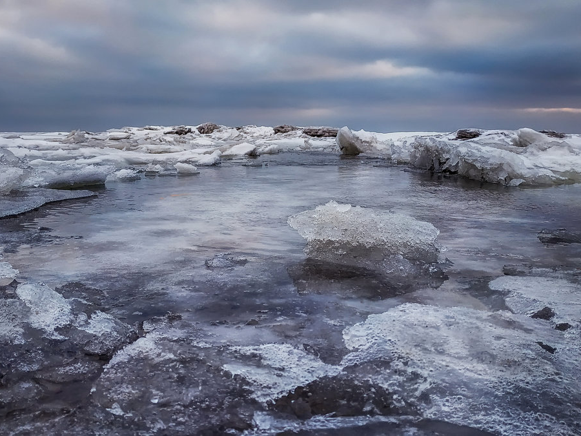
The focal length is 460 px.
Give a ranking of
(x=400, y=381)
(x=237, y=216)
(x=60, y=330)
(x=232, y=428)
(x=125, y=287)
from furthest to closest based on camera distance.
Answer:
(x=237, y=216)
(x=125, y=287)
(x=60, y=330)
(x=400, y=381)
(x=232, y=428)

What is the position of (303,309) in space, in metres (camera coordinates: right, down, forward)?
(0.05, 0.34, 1.74)

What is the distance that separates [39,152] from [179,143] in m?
5.49

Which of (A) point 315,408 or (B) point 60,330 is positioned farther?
(B) point 60,330

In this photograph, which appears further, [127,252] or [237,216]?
[237,216]

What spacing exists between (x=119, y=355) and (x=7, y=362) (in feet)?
1.03

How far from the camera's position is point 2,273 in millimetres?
2026

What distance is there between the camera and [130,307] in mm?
1703

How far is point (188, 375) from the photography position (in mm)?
1242

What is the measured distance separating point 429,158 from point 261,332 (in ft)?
24.9

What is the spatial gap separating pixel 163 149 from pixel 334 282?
36.7ft

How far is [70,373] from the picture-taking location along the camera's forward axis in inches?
49.0

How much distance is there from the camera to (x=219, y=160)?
974cm

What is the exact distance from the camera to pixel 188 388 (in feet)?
3.88

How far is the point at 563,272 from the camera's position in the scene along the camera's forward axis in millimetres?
2271

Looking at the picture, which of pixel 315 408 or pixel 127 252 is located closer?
pixel 315 408

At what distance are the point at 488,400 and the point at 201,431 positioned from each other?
2.33ft

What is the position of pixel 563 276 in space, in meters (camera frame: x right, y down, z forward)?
(1.26, 0.27, 2.21)

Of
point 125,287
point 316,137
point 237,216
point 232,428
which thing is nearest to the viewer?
point 232,428

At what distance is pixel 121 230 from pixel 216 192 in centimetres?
222

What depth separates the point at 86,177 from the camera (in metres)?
5.54

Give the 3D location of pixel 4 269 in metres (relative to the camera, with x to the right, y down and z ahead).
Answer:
(-1.34, 0.24, 2.08)

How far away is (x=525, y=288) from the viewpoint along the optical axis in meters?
1.97
